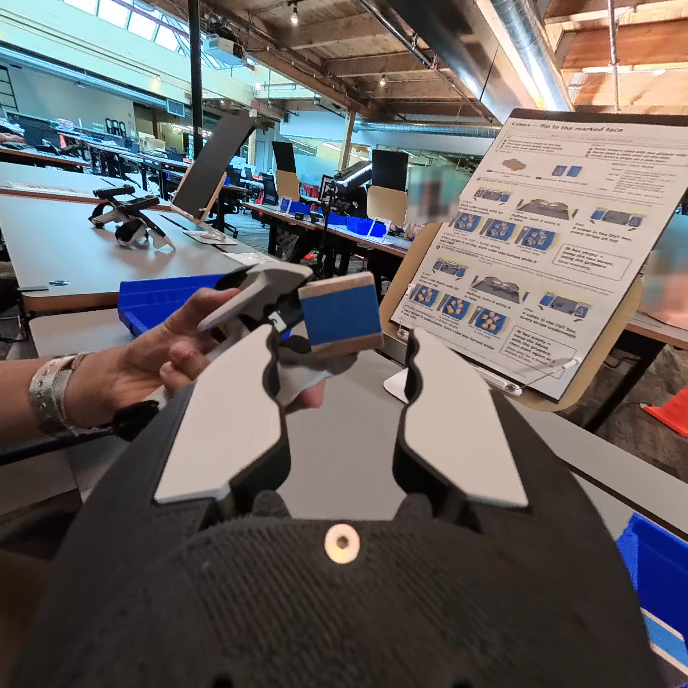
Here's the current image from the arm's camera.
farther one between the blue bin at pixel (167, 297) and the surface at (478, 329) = blue bin at pixel (167, 297)
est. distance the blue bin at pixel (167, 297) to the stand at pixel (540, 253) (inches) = 27.9
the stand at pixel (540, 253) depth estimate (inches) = 17.4
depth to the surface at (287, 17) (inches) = 189.9
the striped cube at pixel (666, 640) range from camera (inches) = 10.5
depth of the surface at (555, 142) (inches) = 19.1
